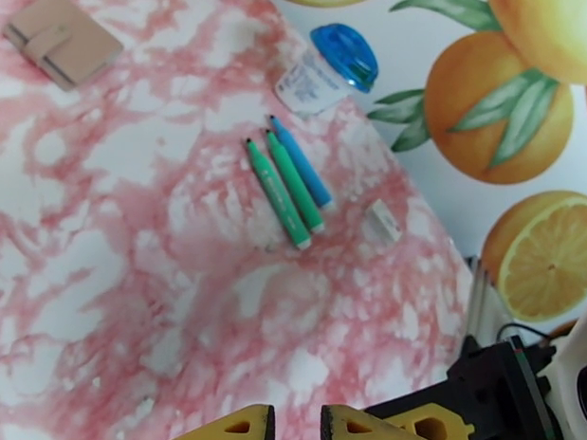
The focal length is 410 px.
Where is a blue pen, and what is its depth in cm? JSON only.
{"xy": [319, 192], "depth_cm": 43.4}
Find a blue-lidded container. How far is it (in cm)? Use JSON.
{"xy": [339, 63], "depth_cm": 41.4}
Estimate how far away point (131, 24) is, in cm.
35.9
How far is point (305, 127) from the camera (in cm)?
49.2
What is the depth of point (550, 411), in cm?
10.4
